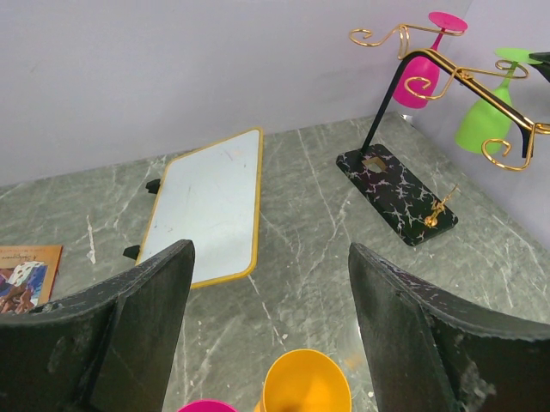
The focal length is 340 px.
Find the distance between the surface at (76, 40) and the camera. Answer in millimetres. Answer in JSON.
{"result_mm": 492}
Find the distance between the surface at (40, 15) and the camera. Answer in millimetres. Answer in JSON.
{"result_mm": 452}
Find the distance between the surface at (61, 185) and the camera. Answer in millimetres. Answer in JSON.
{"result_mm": 626}
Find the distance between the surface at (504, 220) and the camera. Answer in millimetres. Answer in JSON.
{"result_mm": 731}
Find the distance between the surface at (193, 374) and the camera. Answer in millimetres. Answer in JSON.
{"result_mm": 452}
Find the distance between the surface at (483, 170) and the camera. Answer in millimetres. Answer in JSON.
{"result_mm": 820}
